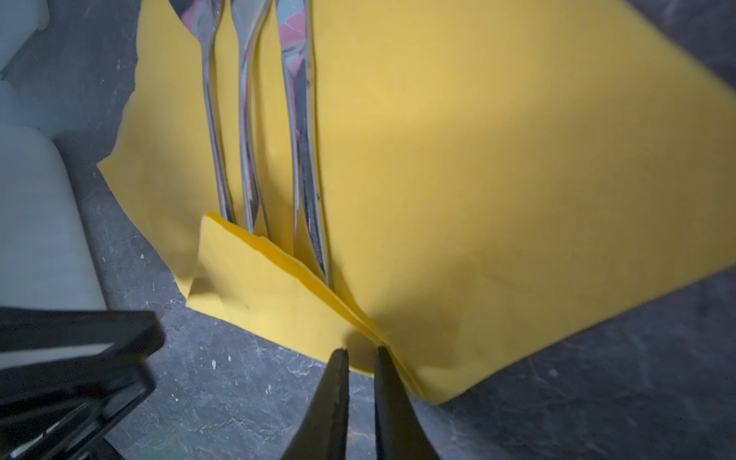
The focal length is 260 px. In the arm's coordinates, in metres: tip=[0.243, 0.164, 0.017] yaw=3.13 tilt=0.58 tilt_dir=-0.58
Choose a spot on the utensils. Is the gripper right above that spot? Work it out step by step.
Utensils: at (247, 139)
Spot straight below the gripper: (362, 362)
Error right in the image ≈ -0.052 m
Error up in the image ≈ 0.078 m
Image right, in the arm's axes = (cos(yaw), sin(yaw)) = (cos(3.13), sin(3.13)) = (-1.000, 0.012)
Image up, in the arm's axes = (-sin(yaw), cos(yaw)) = (-0.012, -1.000)
Move = error right × image right + error up × image up = -0.052 × (-1.000, 0.012) + 0.078 × (-0.012, -1.000) = (0.051, -0.079) m
Goal = tip + move = (0.243, 0.164) + (0.051, -0.079) = (0.294, 0.085) m
Distance to move = √(0.051² + (-0.079)²) = 0.094 m
Lined up (within 0.02 m)? 0.094 ≥ 0.02, so no
